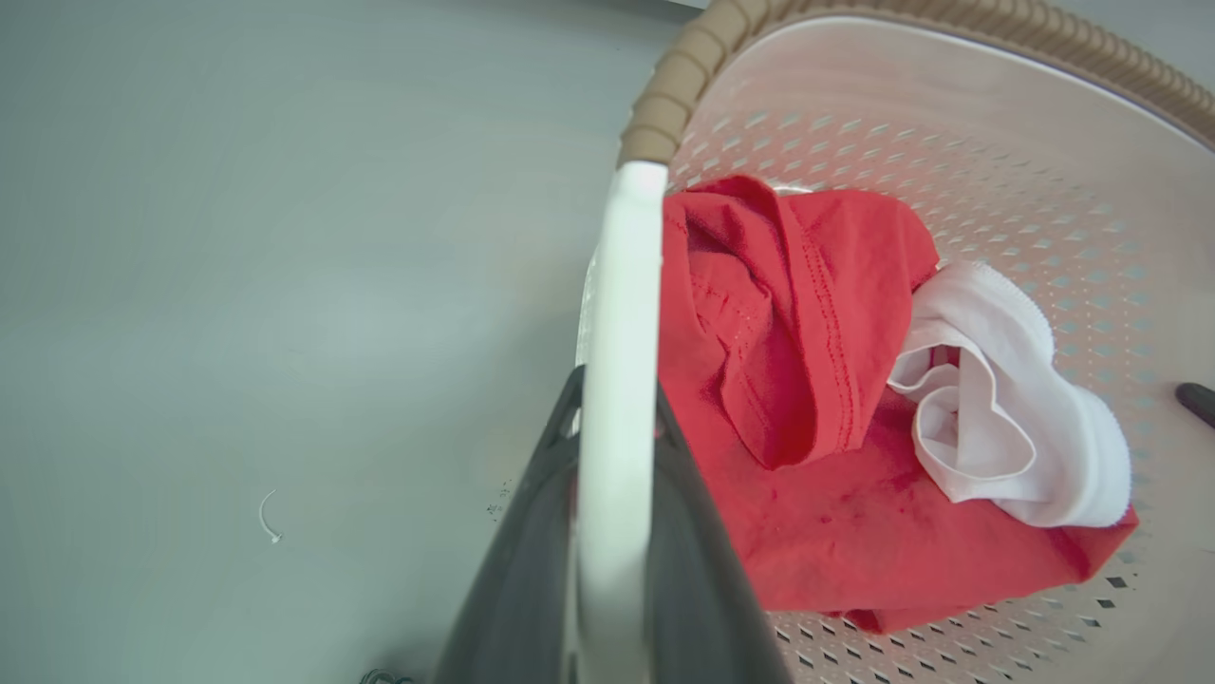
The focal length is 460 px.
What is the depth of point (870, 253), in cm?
18.9
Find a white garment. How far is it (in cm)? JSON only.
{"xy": [1018, 438], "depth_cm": 17.4}
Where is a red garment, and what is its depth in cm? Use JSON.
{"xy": [794, 272], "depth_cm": 16.9}
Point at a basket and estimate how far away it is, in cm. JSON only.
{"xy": [976, 107], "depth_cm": 15.4}
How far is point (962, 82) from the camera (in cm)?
14.3
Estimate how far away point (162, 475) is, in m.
0.310
